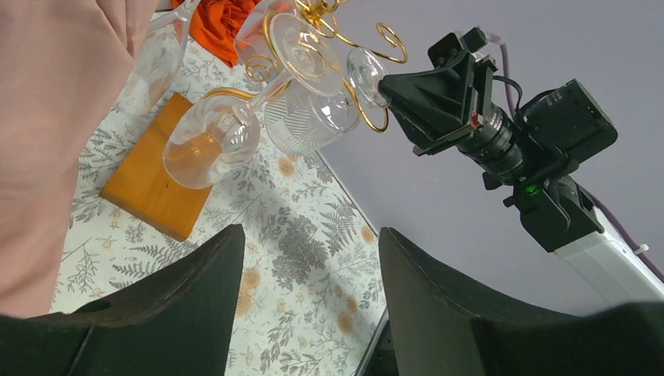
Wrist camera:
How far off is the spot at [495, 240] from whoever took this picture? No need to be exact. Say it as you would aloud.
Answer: Eighty-three centimetres.
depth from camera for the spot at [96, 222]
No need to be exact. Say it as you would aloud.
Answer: Forty-four centimetres.
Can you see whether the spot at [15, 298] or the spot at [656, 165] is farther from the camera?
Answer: The spot at [656, 165].
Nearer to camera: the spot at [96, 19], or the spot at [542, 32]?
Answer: The spot at [96, 19].
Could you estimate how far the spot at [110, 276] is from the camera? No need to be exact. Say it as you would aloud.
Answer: Forty-three centimetres.
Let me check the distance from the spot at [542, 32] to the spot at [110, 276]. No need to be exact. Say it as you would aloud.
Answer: Seventy-two centimetres.
